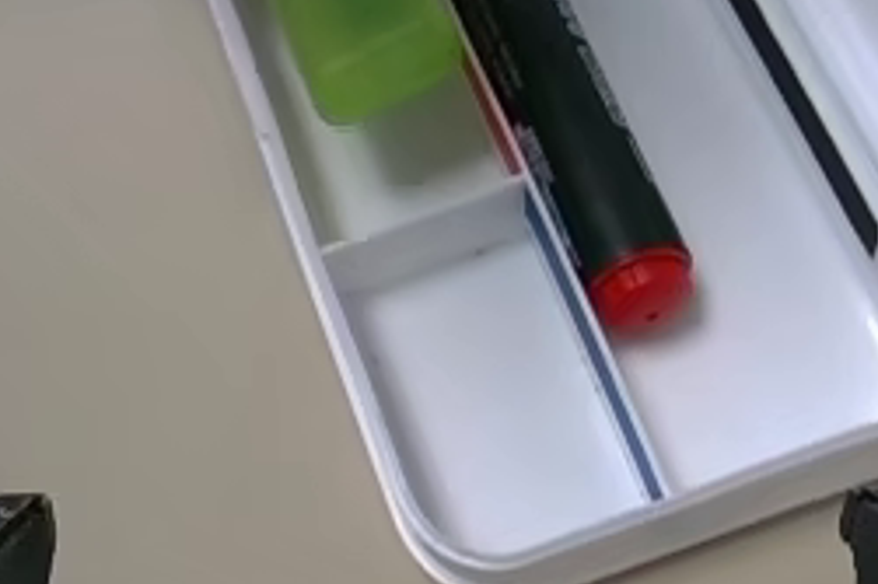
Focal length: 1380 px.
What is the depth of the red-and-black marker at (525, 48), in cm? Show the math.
Real size ≈ 1.7 cm
Opposite edges: (485, 67), (577, 24)
Size in the image = √((577 - 485)² + (67 - 24)²) = 102 px
Distance = focal length × real size / size in the image = 1380 × 1.7 / 102 = 23.0 cm
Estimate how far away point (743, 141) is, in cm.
22.9
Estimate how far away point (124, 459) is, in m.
0.230
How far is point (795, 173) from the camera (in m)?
0.226
